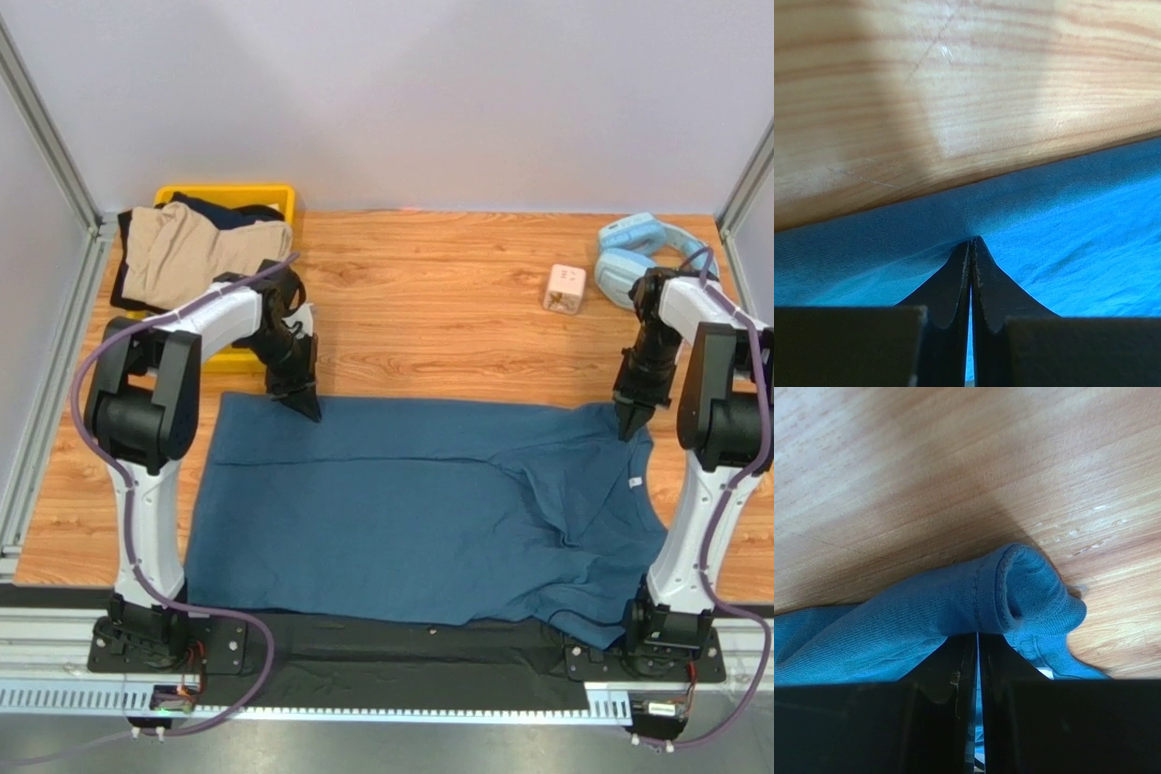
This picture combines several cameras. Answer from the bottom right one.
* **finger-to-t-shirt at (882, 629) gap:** 4.5 cm.
